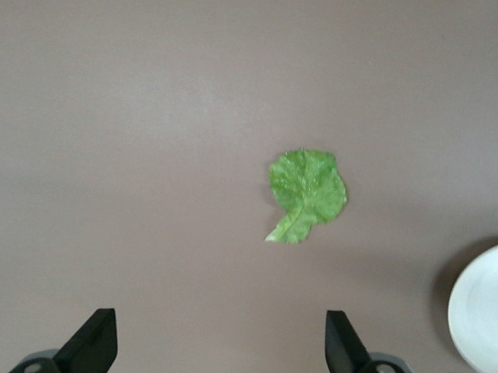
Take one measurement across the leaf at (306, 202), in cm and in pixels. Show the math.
Real size ≈ 14.1 cm
Edges: (305, 237), (309, 150)
Size in the image = sqrt((309 - 305)^2 + (237 - 150)^2) = 87 px
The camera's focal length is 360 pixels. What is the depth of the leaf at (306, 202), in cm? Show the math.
Depth = focal length * real size / size in the image = 360 * 14.1 / 87 = 58.3 cm
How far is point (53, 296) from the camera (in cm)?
67.8
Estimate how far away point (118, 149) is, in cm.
62.4
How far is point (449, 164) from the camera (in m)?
0.538
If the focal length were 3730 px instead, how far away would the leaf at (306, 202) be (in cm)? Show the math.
Depth = focal length * real size / size in the image = 3730 * 14.1 / 87 = 604.5 cm
